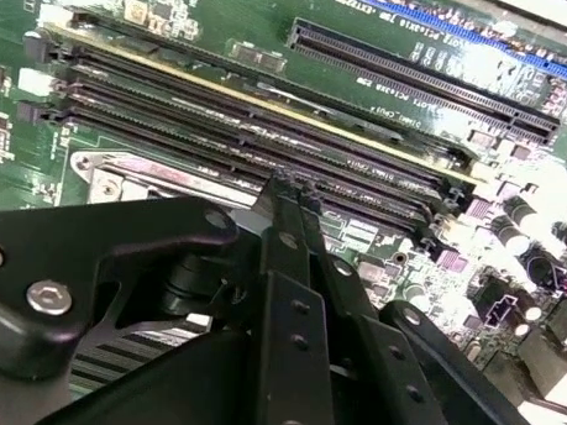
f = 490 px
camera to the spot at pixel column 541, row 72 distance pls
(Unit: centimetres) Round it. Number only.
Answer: 16
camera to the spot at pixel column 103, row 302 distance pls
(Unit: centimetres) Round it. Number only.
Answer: 9
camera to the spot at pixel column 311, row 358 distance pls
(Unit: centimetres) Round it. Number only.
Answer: 8
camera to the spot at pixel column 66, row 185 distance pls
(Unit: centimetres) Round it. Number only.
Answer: 18
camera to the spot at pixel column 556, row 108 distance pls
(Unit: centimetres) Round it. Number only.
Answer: 17
